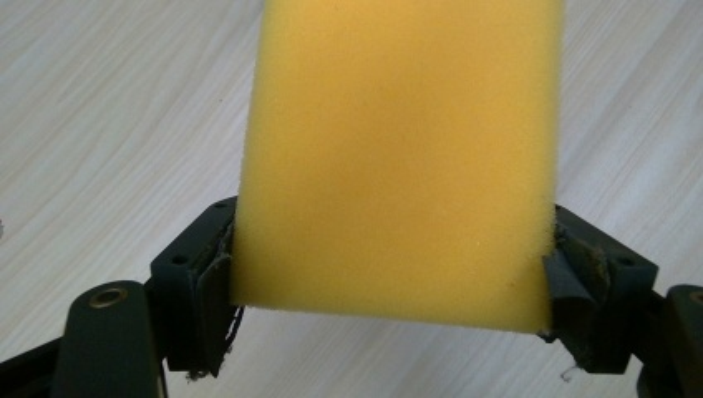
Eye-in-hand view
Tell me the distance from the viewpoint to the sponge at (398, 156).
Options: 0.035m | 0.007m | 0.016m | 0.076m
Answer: 0.076m
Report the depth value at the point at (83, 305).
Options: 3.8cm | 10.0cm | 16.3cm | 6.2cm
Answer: 6.2cm
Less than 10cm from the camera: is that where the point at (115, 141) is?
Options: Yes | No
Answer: No
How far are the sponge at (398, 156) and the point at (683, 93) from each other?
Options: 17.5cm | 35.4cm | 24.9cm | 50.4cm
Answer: 24.9cm
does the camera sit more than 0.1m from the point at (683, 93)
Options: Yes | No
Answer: Yes
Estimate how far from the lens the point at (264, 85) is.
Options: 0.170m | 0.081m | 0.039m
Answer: 0.081m
